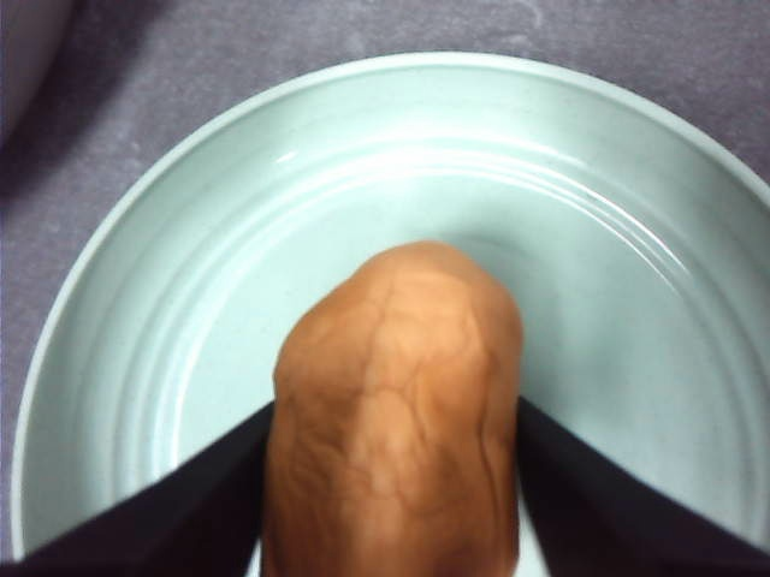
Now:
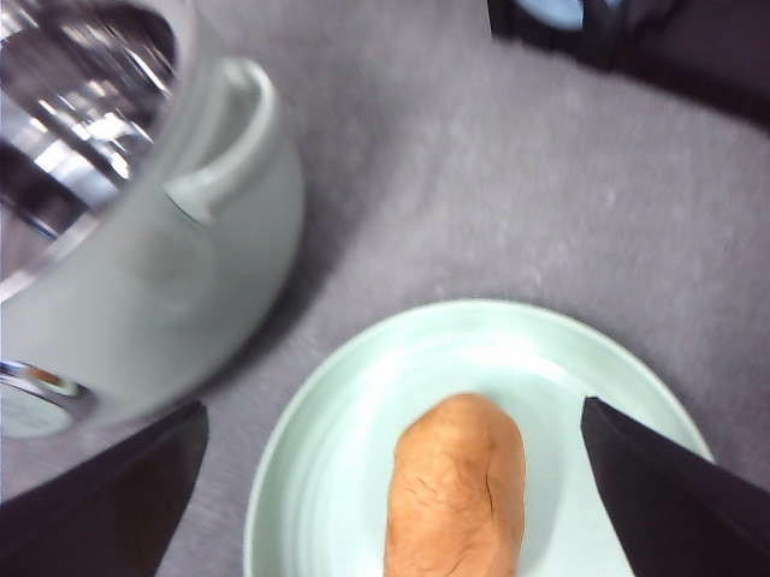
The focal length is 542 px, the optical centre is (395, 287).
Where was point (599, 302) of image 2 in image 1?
[649, 57]
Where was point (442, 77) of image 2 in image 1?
out of view
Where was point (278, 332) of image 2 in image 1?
[62, 132]
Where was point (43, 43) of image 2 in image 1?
out of view
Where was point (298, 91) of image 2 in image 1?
out of view
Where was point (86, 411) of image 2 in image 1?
out of view
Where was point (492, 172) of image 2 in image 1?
out of view
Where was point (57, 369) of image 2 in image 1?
out of view
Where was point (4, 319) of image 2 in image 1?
out of view
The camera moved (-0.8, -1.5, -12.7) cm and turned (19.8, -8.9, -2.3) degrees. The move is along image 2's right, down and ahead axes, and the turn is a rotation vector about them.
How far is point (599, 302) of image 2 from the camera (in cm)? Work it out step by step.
In image 1: (649, 57)
Lens distortion: small
Without the rotation = (649, 57) rotated by (-19.8, 8.9, 2.3) degrees = (740, 258)
Disparity in x = 740 - 599 = 141 px
Pixels from centre = 740 - 395 = 345 px
Depth = (focal length · move right - pixels from centre · move ahead) / disparity = (542 · (-0.8) - 345 · (-12.7)) / 141 = (-433.6 - (-4381.5)) / 141 = 3947.9 / 141 = 28.0 cm
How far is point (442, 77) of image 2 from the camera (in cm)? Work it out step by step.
In image 1: out of view, so can't triangulate
Depth ≈ 38.6 cm
